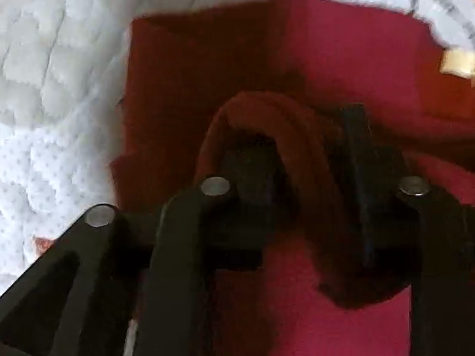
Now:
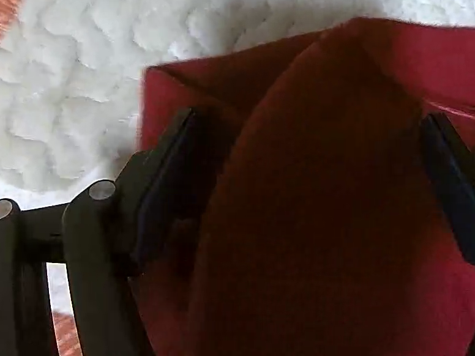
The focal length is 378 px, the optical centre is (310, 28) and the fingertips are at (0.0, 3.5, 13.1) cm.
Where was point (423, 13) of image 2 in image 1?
out of view
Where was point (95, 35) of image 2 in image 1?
out of view
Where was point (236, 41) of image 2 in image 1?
[194, 2]
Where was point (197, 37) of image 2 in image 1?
out of view
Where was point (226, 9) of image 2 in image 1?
out of view
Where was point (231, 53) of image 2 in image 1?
[192, 12]
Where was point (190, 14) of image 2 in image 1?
out of view
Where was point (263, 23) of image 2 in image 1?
out of view
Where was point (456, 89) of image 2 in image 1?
[364, 59]
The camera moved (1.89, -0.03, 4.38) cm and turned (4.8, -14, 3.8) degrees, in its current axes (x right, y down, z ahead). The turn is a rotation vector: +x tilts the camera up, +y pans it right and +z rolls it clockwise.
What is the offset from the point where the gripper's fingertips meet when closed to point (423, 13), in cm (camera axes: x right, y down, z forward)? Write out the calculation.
Same point in image 1: out of view, so can't triangulate
Estimated depth ≈ 19.8 cm
Right of the camera ≈ 6.1 cm
Down from the camera ≈ -0.8 cm
Offset = (right, down, depth) − fingertips = (6.1, -0.8, 19.8) − (0.0, 3.5, 13.1) = (6.1, -4.3, 6.7) cm
Would the fingertips close on that exact spot? no
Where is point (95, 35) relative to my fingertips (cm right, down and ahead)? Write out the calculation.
Same point in image 1: out of view, so can't triangulate
Estimated depth ≈ 14.3 cm
Right of the camera ≈ -9.2 cm
Down from the camera ≈ 0.3 cm
Offset = (right, down, depth) − fingertips = (-9.2, 0.3, 14.3) − (0.0, 3.5, 13.1) = (-9.2, -3.2, 1.2) cm
Would the fingertips close on that exact spot? no
